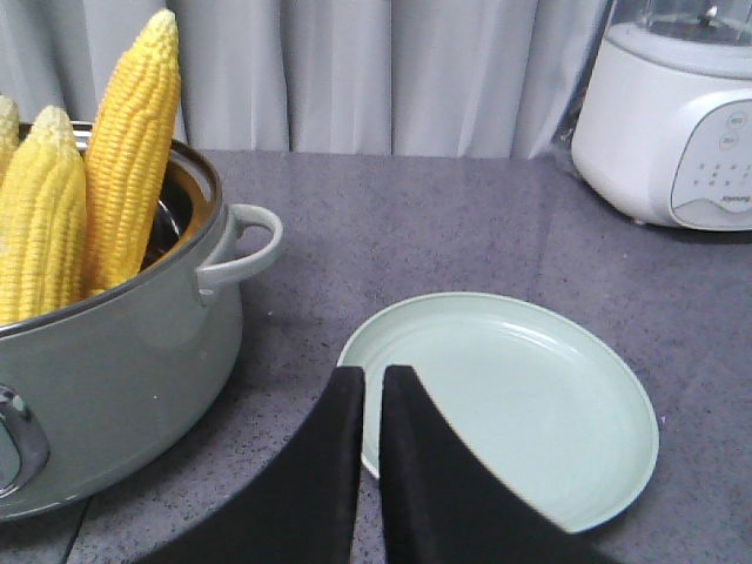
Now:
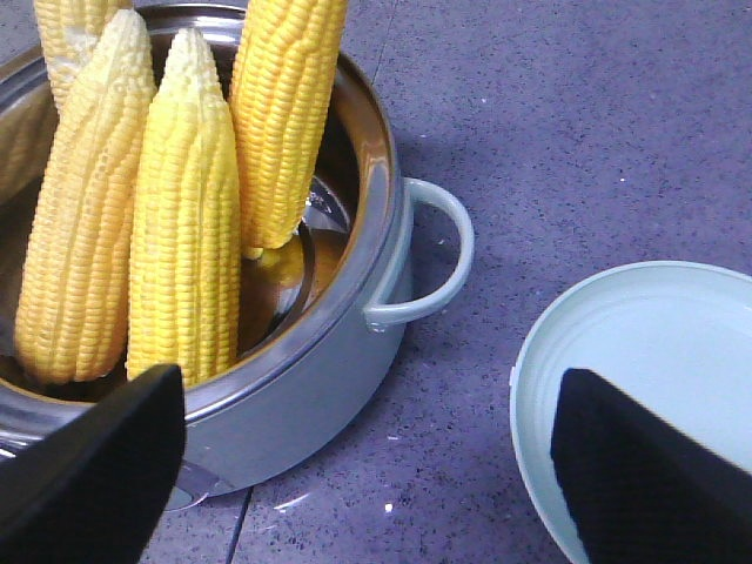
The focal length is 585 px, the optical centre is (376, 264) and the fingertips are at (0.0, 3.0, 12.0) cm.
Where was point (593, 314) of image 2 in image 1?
[401, 337]
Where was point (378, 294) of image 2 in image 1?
[209, 260]
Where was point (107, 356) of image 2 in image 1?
out of view
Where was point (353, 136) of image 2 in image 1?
[186, 187]
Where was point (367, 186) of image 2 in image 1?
[198, 204]
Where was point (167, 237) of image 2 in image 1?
[19, 236]
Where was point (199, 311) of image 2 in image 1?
[41, 300]
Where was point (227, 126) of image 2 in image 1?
[80, 167]
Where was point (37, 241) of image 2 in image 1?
out of view
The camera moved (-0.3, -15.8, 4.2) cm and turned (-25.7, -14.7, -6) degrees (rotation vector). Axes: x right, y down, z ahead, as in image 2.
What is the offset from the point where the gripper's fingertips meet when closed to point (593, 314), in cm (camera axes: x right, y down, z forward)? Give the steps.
Same point in image 1: (401, 337)
Lens distortion: small
Without the rotation = (401, 337) rotated by (25.7, 14.7, 6) degrees = (570, 75)
Disparity in y = 75 - 314 = -239 px
Pixels from centre = 75 - 264 = -189 px
Depth = (focal length · move down - pixels from centre · move ahead) / disparity = (585 · (-15.8) - (-189) · 4.2) / (-239) = (-9243 - (-793.8)) / (-239) = -8449.2 / (-239) = 35.4 cm
Right of the camera = (x - centre x) · depth / focal length = (593 - 376) · 35.4 / 585 = 13.1 cm
Down from the camera = (y - centre y) · depth / focal length = (314 - 264) · 35.4 / 585 = 3.0 cm
From the fingertips = (right, down, depth) - fingertips = (13.1, 3.0, 35.4) - (0.0, 3.0, 12.0) = (13.1, 0.0, 23.4) cm
Is that point where the fingertips would close? no
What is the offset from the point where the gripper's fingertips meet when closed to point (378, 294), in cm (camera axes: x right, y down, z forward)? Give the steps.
Same point in image 1: (209, 260)
Lens distortion: small
Without the rotation = (209, 260) rotated by (25.7, 14.7, 6) degrees = (372, -29)
Disparity in y = -29 - 294 = -323 px
Pixels from centre = -29 - 264 = -293 px
Depth = (focal length · move down - pixels from centre · move ahead) / disparity = (585 · (-15.8) - (-293) · 4.2) / (-323) = (-9243 - (-1230.6)) / (-323) = -8012.4 / (-323) = 24.8 cm
Right of the camera = (x - centre x) · depth / focal length = (378 - 376) · 24.8 / 585 = 0.1 cm
Down from the camera = (y - centre y) · depth / focal length = (294 - 264) · 24.8 / 585 = 1.3 cm
From the fingertips = (right, down, depth) - fingertips = (0.1, 1.3, 24.8) - (0.0, 3.0, 12.0) = (0.1, -1.7, 12.8) cm
Is that point where the fingertips would close? no
